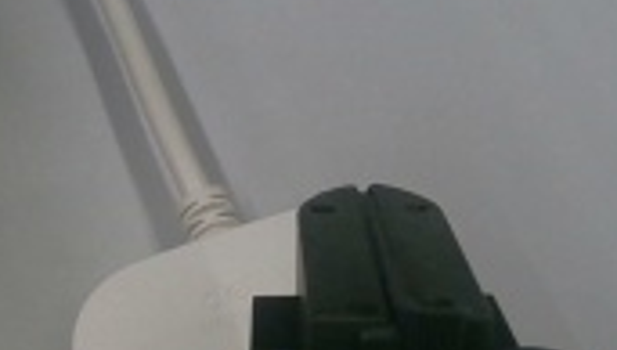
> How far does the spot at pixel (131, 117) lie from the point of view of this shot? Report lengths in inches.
8.5 inches
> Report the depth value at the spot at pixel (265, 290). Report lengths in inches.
6.1 inches
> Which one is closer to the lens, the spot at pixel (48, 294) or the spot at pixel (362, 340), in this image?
The spot at pixel (362, 340)
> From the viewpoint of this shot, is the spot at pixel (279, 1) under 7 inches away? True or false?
False
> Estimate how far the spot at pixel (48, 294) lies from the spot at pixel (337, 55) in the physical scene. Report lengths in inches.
4.0 inches
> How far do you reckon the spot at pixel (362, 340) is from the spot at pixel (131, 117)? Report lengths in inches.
6.1 inches
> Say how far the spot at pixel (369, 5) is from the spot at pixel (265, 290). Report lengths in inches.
4.4 inches
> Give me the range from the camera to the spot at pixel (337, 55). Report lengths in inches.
8.8 inches
